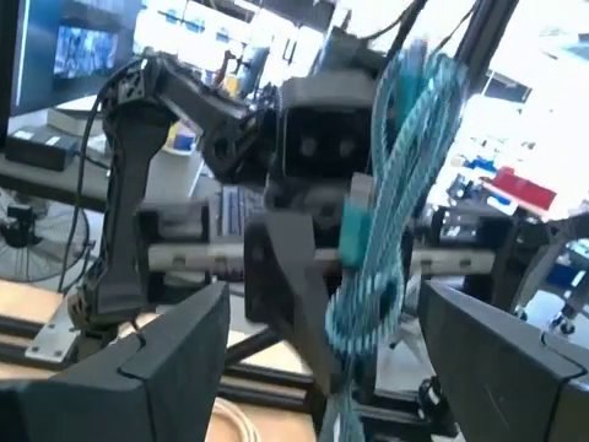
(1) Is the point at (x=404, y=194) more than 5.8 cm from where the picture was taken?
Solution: Yes.
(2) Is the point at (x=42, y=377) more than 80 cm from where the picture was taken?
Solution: No.
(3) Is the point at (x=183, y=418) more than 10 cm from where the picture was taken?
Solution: No.
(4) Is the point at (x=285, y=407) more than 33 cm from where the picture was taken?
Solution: Yes.
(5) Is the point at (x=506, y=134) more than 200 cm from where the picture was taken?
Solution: Yes.
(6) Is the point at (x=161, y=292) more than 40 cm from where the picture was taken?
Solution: No.
